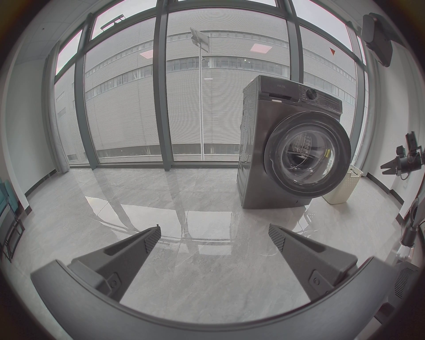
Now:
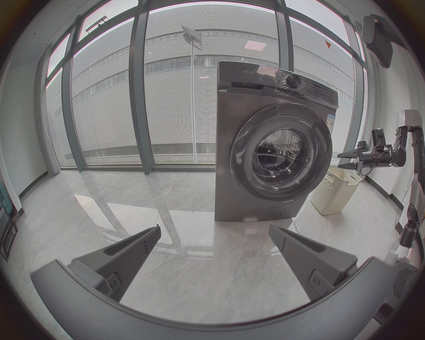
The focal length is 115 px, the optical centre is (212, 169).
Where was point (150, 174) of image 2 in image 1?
[171, 171]
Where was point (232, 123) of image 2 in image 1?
[267, 125]
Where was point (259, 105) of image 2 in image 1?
[287, 112]
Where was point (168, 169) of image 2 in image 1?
[187, 165]
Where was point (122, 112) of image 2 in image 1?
[143, 110]
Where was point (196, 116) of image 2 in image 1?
[217, 116]
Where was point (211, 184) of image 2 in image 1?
[232, 179]
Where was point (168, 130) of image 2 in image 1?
[189, 129]
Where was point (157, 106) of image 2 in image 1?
[179, 106]
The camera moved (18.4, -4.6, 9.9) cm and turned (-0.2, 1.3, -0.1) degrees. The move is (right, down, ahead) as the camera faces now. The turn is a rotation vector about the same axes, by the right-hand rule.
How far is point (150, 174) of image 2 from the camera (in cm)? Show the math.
Match in image 1: (171, 171)
Lens distortion: too large to triangulate
Depth by eye ≈ 122.5 cm
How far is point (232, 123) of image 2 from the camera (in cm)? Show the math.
Match in image 1: (267, 125)
Lens distortion: too large to triangulate
Depth by eye ≈ 42.0 cm
